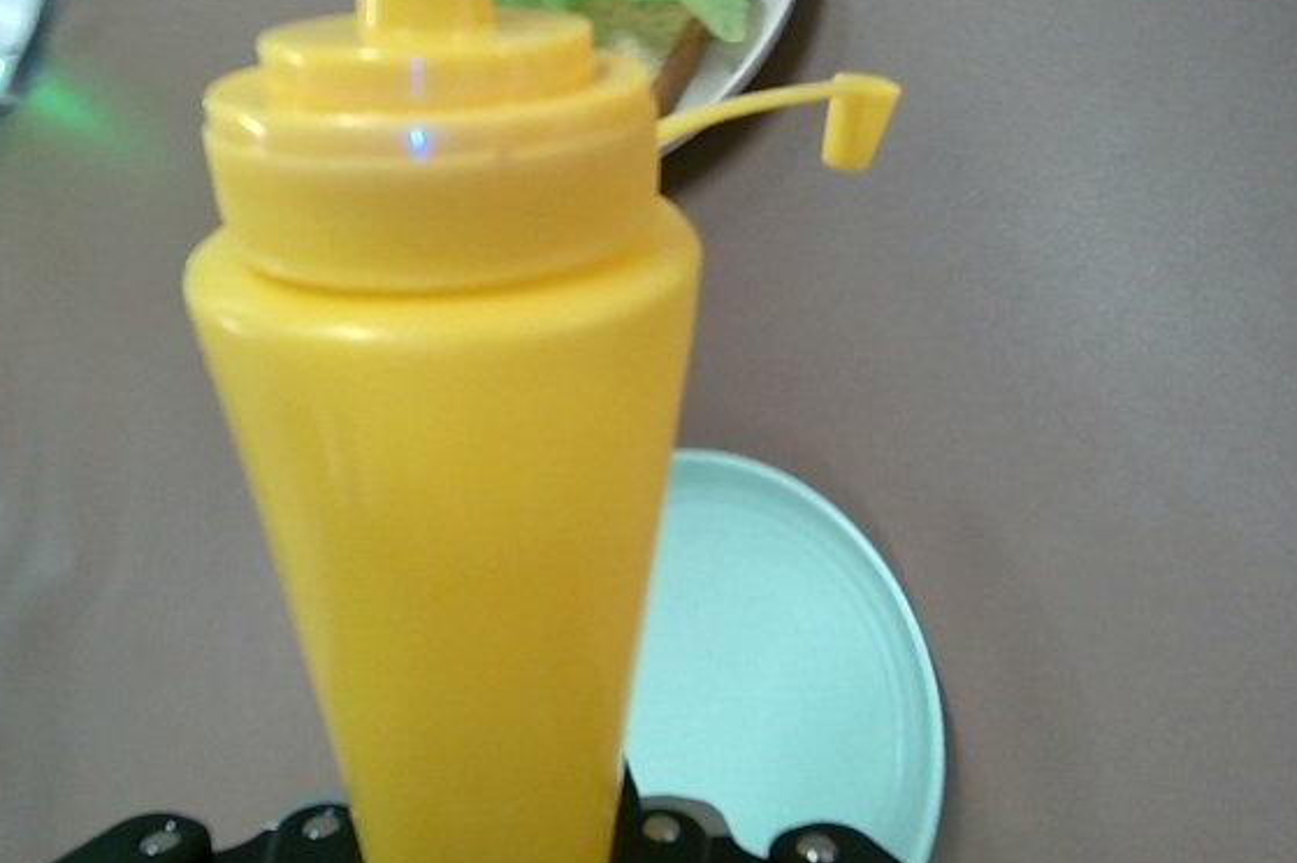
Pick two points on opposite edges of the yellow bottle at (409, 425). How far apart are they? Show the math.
True size: about 4.6 cm
Opposite edges: (223, 404), (670, 456)
Size in the image = sqrt((670 - 223)^2 + (456 - 404)^2) = 450 px
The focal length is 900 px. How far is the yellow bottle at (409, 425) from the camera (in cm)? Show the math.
Depth = focal length * true size / size in the image = 900 * 4.6 / 450 = 9.2 cm
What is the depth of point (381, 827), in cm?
10.9
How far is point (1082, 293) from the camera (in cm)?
30.6
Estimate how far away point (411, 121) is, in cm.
7.7
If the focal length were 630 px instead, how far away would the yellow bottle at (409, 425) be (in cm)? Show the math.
Depth = focal length * true size / size in the image = 630 * 4.6 / 450 = 6.4 cm
